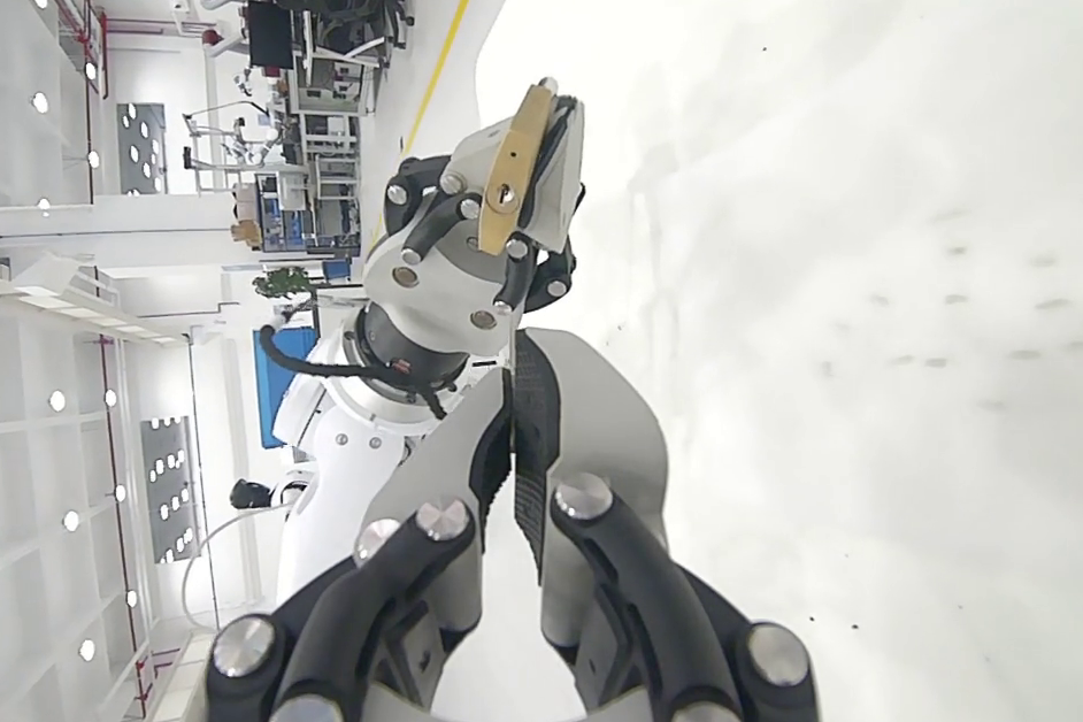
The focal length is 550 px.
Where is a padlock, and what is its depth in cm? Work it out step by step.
Pixel: (514, 159)
Opposite edges: (486, 253), (539, 83)
Size in the image = √((539 - 486)² + (253 - 83)²) = 178 px
Actual size ≈ 5.8 cm
Distance = focal length × actual size / size in the image = 550 × 5.8 / 178 = 17.9 cm
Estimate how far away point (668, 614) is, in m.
0.070
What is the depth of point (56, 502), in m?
4.729
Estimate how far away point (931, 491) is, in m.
0.205
